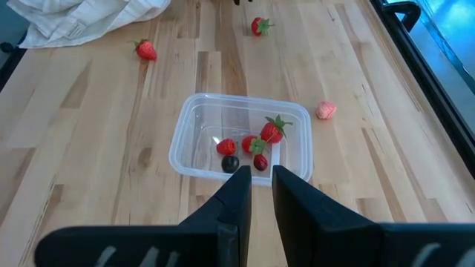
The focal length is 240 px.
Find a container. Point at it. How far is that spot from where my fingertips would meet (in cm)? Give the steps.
Where the fingertips would meet: at (264, 176), depth ≈ 10.9 cm
Container: at (220, 117), depth ≈ 37.6 cm
Forward = object depth - fingertip depth = 37.6 - 10.9 = 26.7 cm
Right of the fingertips ≈ -4.3 cm
Down from the fingertips ≈ -4.7 cm
Distance = √(forward² + right² + down²) = √(26.7² + (-4.3)² + (-4.7)²) = 27.4 cm
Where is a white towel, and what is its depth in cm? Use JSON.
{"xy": [70, 21], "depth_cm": 43.1}
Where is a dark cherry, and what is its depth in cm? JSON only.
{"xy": [230, 163], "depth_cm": 32.5}
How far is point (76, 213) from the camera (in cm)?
29.4
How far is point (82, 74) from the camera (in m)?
0.412
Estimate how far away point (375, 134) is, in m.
0.377
